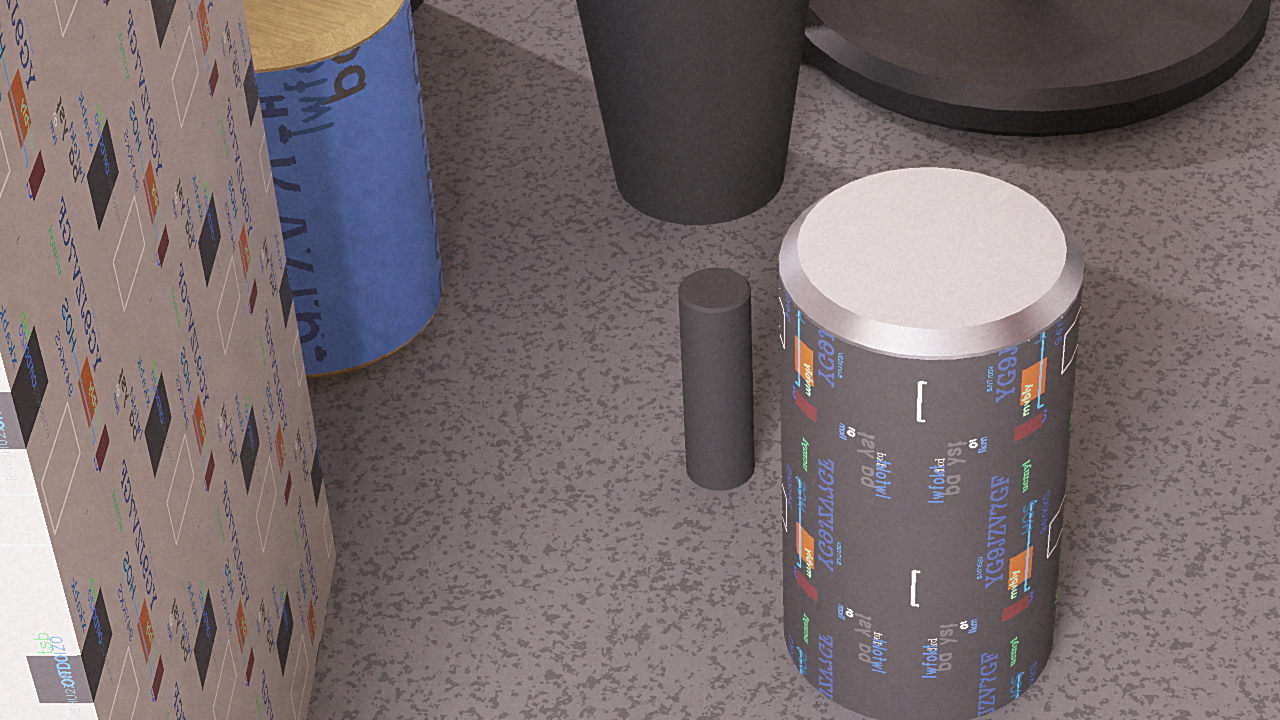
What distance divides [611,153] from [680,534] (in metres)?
0.153

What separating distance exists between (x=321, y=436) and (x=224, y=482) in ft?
0.551

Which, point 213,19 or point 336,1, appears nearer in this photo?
point 213,19

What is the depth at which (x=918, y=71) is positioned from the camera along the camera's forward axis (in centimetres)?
79.0

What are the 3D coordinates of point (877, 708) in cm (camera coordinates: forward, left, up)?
(59.9, -5.6, -8.2)

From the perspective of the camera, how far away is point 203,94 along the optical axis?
51.4 cm

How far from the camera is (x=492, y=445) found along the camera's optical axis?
27.19 inches

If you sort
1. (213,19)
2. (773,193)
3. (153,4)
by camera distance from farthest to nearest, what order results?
(773,193), (213,19), (153,4)

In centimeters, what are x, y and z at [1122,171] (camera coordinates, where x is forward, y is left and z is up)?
(77.5, -14.7, 5.8)

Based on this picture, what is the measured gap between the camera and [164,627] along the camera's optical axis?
47.7cm

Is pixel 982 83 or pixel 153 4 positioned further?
pixel 982 83

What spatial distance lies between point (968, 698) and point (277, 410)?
174 mm

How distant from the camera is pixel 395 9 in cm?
66.4

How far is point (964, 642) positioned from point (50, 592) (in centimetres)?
24.3

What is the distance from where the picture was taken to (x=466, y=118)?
81.3 cm

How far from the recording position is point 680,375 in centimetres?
71.0

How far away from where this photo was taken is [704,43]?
0.712 metres
